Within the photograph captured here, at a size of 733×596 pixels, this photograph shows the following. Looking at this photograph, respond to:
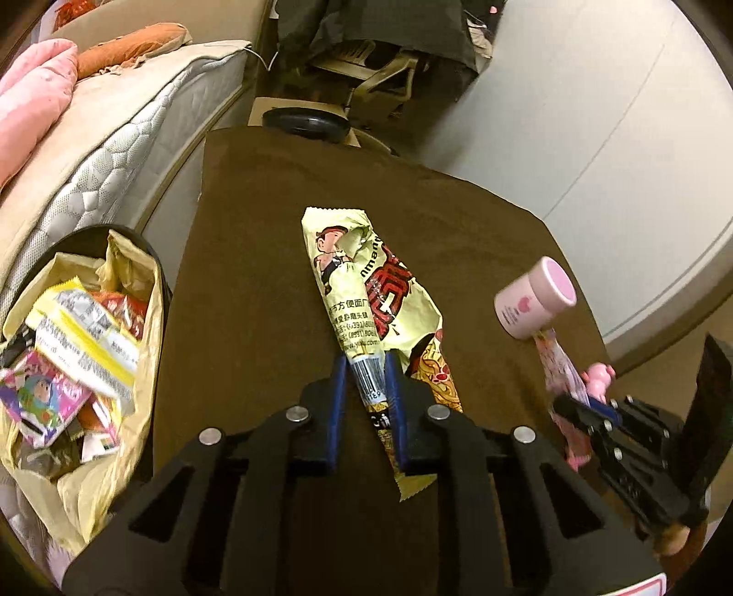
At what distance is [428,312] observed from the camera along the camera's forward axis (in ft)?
0.466

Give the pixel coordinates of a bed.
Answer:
[115,138]

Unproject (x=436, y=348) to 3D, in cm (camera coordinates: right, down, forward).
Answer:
(3.7, 2.8, 13.6)

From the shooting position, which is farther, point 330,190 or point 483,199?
point 483,199

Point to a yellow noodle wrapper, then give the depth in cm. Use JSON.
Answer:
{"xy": [367, 284], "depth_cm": 14.1}

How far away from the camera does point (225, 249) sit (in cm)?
17.5

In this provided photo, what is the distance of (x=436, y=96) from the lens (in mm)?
823

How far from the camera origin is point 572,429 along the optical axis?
0.153m

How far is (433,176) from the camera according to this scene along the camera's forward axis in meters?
0.343

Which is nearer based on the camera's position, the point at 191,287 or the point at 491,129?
the point at 191,287

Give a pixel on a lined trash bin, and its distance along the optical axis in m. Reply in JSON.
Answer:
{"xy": [158, 284], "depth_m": 0.141}

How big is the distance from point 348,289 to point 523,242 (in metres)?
0.336

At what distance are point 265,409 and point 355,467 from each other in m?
0.058

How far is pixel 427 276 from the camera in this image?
0.232 metres

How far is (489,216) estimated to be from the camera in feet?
1.143

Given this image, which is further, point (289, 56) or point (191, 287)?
point (289, 56)

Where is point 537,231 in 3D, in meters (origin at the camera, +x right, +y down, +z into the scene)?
(0.300, -0.106, 0.411)

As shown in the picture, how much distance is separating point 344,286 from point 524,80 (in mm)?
1099

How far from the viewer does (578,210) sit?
0.548m

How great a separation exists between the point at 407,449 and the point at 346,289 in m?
0.083
